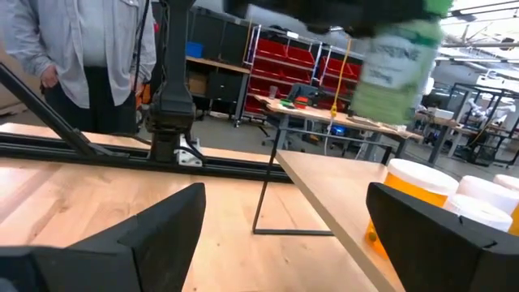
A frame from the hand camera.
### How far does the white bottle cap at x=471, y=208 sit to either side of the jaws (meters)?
0.116 m to the right

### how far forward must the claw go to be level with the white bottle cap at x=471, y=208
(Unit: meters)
Approximately 0.038 m

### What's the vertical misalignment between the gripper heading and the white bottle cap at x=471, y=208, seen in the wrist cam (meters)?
0.034 m down

